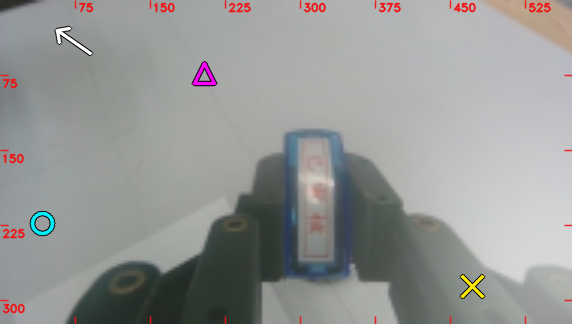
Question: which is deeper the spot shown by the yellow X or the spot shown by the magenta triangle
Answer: spot shown by the magenta triangle

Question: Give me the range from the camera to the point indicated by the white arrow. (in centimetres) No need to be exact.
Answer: 33

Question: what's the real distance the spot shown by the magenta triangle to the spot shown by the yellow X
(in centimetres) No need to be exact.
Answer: 28

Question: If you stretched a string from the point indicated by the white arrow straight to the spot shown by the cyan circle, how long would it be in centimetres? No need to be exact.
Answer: 24

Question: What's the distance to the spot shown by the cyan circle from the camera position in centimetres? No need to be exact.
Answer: 21

